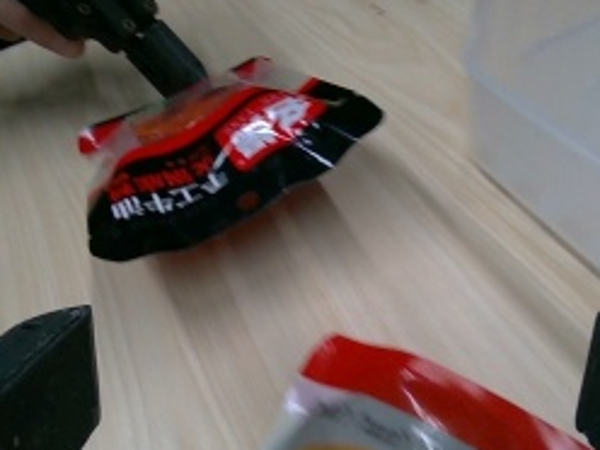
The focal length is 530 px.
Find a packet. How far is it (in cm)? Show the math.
Position in the image: (202, 156)
Opposite edges: (90, 206), (359, 95)
Size in pixels = √((359 - 90)² + (206 - 95)²) = 291 px
Real size ≈ 12.2 cm
Distance from the camera = focal length × real size / size in pixels = 530 × 12.2 / 291 = 22.2 cm
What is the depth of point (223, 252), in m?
0.230
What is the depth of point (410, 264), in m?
0.207
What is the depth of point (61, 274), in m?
0.242
